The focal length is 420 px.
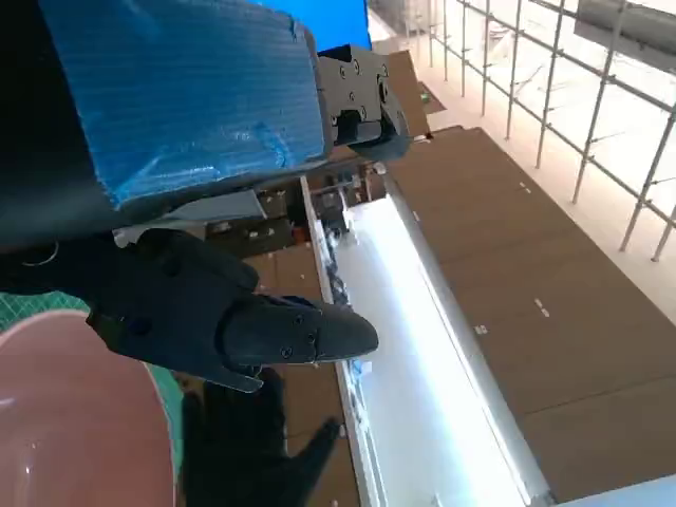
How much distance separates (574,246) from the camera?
2.137 meters

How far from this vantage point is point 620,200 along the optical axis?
2675 mm

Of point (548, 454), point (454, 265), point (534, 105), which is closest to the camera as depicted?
point (548, 454)

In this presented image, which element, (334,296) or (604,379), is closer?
(604,379)

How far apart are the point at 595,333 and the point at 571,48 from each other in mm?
2299

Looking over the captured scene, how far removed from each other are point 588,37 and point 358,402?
111.98 inches

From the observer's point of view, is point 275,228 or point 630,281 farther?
point 275,228

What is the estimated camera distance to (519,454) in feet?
5.262

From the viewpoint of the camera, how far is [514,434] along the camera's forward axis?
162.5cm

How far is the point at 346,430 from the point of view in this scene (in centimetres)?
178.9

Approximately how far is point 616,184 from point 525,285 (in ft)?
4.434

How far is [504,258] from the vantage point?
2189mm

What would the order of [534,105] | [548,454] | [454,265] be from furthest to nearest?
[534,105], [454,265], [548,454]

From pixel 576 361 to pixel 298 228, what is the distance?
1.883 meters

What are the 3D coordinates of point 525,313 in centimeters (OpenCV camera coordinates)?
(88.6, 26.8, 193.6)

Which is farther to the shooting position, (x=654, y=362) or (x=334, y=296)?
(x=334, y=296)

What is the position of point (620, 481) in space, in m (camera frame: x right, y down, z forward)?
(0.969, 0.768, 1.401)

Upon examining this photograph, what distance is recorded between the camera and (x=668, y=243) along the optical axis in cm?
240.1

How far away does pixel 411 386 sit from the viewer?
2.204 m

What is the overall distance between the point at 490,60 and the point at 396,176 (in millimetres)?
1914

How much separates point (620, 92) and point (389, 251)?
186.1cm

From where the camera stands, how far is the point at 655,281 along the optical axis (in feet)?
7.409

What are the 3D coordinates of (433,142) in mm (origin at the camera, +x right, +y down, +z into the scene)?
(723, -852, 3087)
